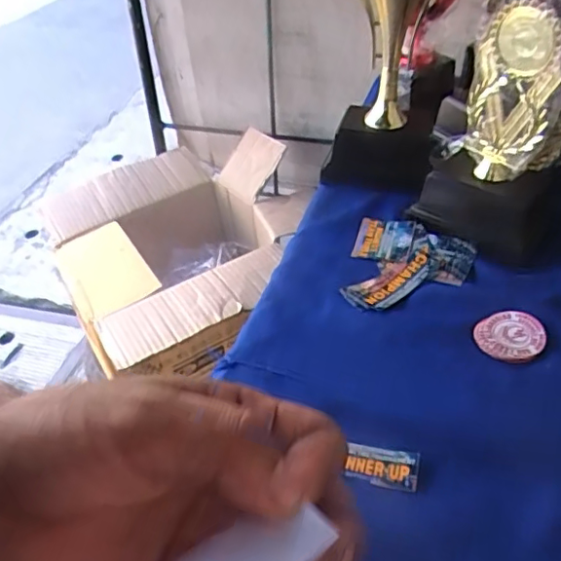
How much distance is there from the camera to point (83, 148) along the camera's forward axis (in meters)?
2.716

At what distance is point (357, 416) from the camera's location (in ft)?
1.350

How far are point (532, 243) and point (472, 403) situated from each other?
18.0 centimetres

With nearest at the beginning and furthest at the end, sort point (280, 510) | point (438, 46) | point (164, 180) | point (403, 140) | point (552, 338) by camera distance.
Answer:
point (280, 510), point (552, 338), point (403, 140), point (438, 46), point (164, 180)

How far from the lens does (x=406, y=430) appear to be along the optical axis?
15.65 inches

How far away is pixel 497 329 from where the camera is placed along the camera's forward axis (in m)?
0.463

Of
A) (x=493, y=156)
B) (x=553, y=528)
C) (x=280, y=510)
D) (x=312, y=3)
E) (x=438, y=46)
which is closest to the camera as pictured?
(x=280, y=510)

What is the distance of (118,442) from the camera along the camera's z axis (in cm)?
16.7

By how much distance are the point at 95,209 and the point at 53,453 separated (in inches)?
31.31

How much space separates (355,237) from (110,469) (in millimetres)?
427

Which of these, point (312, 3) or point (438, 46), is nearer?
point (438, 46)

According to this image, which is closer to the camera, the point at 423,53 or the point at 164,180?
the point at 423,53

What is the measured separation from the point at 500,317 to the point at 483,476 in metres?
0.143

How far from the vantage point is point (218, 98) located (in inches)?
38.27

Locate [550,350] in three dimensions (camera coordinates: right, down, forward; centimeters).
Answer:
(20.6, 5.3, 44.6)

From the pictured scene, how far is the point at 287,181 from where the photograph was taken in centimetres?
105.1

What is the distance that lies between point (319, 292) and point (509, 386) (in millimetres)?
170

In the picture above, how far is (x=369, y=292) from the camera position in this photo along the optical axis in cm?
50.3

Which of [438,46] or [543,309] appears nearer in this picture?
[543,309]

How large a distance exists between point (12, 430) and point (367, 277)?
15.02 inches

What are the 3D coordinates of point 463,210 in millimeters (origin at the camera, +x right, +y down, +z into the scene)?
(169, -65, 543)

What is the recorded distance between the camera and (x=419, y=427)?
1.311 ft

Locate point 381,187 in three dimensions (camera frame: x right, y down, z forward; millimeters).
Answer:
(106, -97, 614)
